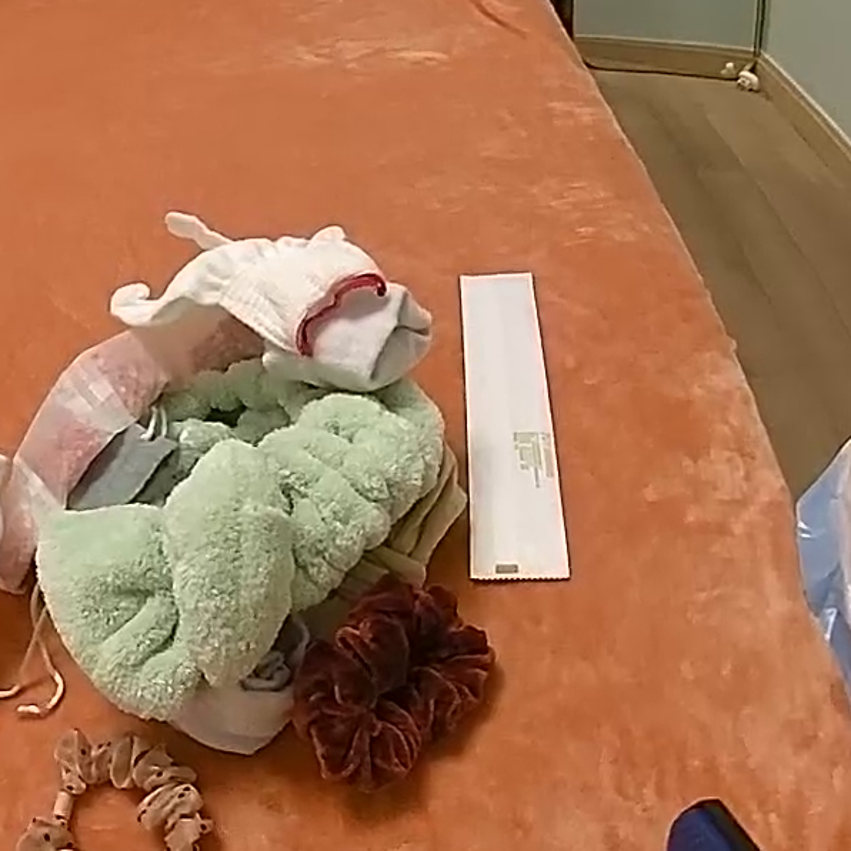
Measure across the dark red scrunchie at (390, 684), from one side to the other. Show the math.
Real span: about 5.8 cm
Opposite edges: (336, 628), (438, 742)
Span in pixels = sqrt((438 - 336)^2 + (742 - 628)^2) = 153 px
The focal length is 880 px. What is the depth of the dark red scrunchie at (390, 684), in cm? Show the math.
Depth = focal length * real span / span in pixels = 880 * 5.8 / 153 = 33.4 cm
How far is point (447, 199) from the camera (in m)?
0.564
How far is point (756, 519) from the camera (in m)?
0.390
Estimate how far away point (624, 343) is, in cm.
46.4
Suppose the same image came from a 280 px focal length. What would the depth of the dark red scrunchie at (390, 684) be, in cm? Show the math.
Depth = focal length * real span / span in pixels = 280 * 5.8 / 153 = 10.6 cm
